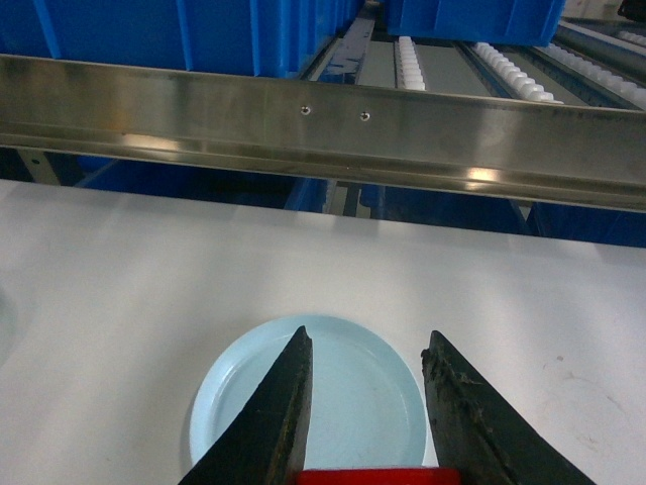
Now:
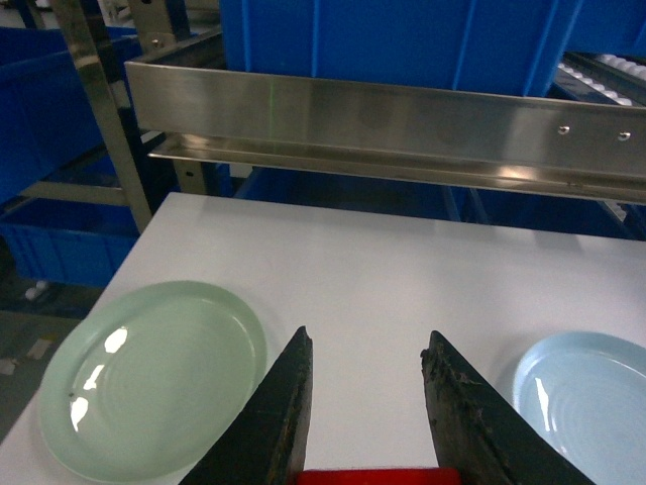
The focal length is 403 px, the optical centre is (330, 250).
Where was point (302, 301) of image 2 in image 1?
[63, 283]
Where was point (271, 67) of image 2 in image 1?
[14, 48]
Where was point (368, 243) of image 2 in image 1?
[160, 227]
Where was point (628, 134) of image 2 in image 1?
[368, 115]
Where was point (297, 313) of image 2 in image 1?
[51, 295]
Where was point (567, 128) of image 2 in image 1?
[308, 109]
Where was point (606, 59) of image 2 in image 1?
[478, 48]
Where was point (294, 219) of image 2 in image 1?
[97, 205]
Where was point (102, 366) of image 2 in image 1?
out of view
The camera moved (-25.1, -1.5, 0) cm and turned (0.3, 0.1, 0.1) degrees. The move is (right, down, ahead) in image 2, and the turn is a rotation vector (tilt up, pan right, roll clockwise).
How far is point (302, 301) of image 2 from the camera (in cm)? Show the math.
Same point in image 1: (63, 283)
Lens distortion: small
With the camera's turn undone = (63, 283) rotated by (-0.3, -0.1, -0.1) degrees = (62, 286)
Shift in x = 62 - 302 = -240 px
Pixels from centre = 62 - 330 = -268 px
Depth = (focal length * move right - pixels from centre * move ahead) / shift = (403 * (-25.1) - (-268) * 0) / (-240) = (-10115.3 - 0) / (-240) = -10115.3 / (-240) = 42.1 cm
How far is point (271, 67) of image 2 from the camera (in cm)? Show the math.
Same point in image 1: (14, 48)
Lens distortion: small
With the camera's turn undone = (14, 48) rotated by (-0.3, -0.1, -0.1) degrees = (13, 51)
Shift in x = 13 - 271 = -258 px
Pixels from centre = 13 - 330 = -317 px
Depth = (focal length * move right - pixels from centre * move ahead) / shift = (403 * (-25.1) - (-317) * 0) / (-258) = (-10115.3 - 0) / (-258) = -10115.3 / (-258) = 39.2 cm
